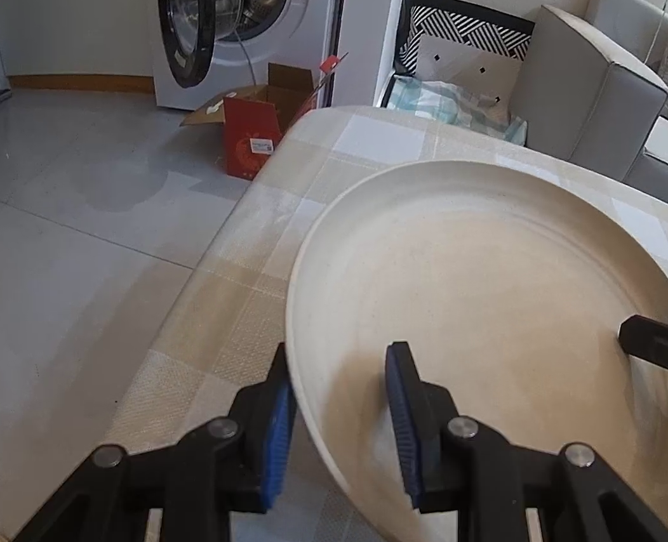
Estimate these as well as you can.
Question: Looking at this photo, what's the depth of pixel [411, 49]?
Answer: 135.0 centimeters

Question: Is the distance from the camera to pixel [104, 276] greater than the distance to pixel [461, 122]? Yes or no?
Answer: No

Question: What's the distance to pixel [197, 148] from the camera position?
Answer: 105.9 centimeters

